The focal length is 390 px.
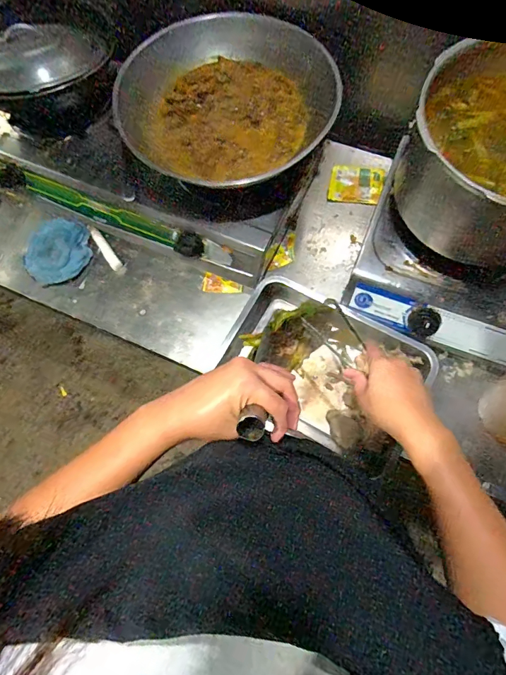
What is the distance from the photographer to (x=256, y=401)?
0.358 meters

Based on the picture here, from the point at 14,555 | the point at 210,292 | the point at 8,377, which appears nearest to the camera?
the point at 14,555

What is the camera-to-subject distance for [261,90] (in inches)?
29.25

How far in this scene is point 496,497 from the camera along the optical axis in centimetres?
64.6

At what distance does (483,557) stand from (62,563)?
0.327 meters

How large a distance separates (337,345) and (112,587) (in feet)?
1.898

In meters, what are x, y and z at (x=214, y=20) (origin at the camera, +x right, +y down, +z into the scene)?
(-0.072, -0.593, 0.733)

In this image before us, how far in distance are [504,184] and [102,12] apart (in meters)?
0.780

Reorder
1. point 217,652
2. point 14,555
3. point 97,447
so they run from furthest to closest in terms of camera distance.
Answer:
point 97,447, point 14,555, point 217,652

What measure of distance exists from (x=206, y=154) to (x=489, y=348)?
59.2cm

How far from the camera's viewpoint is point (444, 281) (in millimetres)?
649

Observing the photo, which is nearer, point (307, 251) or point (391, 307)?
point (391, 307)

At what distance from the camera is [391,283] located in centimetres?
67.2

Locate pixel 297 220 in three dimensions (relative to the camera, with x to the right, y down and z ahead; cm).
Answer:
(9.4, -24.6, 82.2)

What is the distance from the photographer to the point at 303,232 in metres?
0.815

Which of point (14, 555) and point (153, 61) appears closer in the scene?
point (14, 555)

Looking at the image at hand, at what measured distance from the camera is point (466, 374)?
2.294 feet

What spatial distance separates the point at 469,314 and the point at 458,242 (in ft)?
0.406

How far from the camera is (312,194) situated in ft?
2.749

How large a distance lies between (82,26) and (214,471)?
87.3 cm

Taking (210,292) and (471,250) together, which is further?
(210,292)

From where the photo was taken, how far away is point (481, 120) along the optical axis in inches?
22.19

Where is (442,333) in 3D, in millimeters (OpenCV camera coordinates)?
(328, -6, 678)
